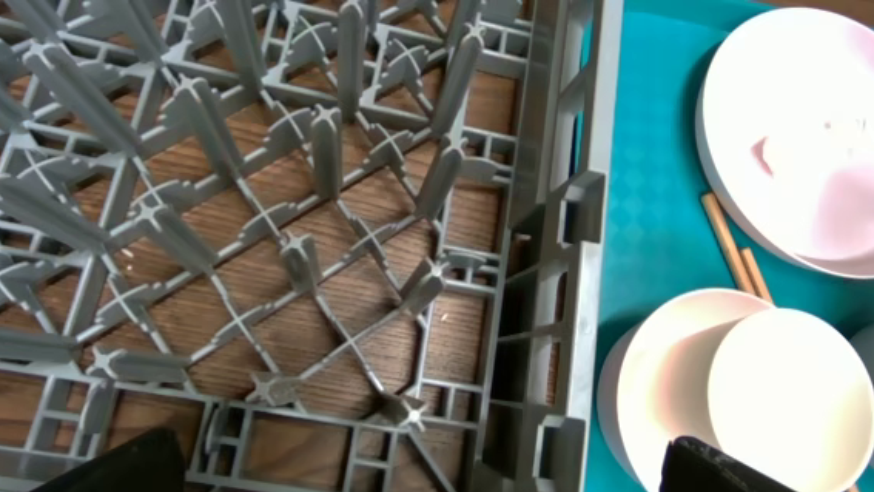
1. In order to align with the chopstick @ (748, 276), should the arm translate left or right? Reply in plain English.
The chopstick @ (748, 276) is positioned to the gripper's right.
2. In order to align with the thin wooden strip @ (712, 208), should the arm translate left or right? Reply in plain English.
The thin wooden strip @ (712, 208) is positioned to the gripper's right.
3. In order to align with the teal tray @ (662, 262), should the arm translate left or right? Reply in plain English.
The teal tray @ (662, 262) is positioned to the gripper's right.
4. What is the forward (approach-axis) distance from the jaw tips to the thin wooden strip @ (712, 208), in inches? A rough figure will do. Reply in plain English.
To be level with the thin wooden strip @ (712, 208), the gripper must still advance 9 in.
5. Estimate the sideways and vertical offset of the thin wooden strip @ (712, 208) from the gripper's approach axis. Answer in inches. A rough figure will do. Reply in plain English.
The in-plane displacement from the gripper axis to the thin wooden strip @ (712, 208) amounts to 7 in to the right and 1 in down.
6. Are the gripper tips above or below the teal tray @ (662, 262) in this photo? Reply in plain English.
The gripper tips appear below the teal tray @ (662, 262) in the photo.
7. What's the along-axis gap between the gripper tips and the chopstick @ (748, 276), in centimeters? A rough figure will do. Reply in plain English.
The axial distance from the jaws to the chopstick @ (748, 276) is 21 cm.
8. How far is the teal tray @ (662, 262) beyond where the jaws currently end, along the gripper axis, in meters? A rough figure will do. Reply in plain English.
Looking down the gripper's axis, the fingertips are behind the teal tray @ (662, 262) by 0.21 m.
